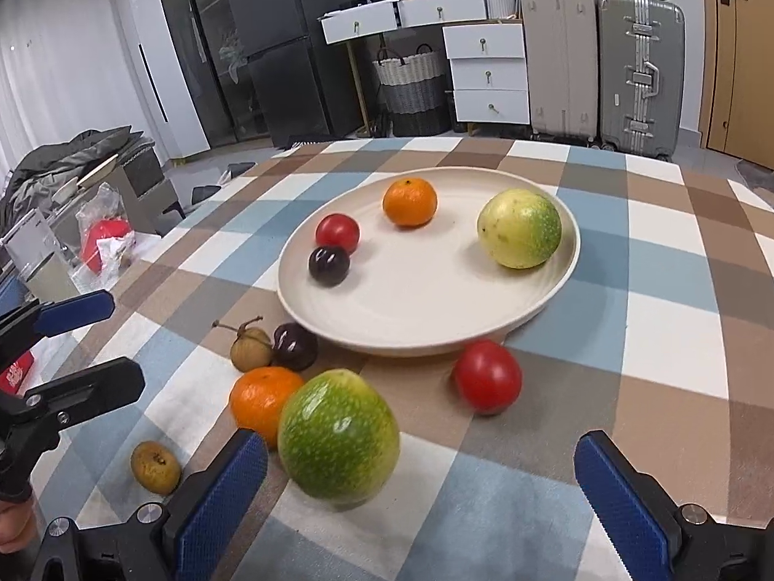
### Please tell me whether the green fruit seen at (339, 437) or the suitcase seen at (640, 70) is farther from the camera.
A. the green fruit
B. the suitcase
B

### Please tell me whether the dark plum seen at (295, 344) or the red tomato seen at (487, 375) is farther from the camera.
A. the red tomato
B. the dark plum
B

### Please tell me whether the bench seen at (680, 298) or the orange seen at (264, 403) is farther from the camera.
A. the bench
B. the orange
A

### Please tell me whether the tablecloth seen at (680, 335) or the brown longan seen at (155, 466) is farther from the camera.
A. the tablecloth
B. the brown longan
A

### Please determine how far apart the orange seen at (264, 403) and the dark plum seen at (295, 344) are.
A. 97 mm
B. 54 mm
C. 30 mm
B

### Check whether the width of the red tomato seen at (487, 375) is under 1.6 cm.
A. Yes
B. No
B

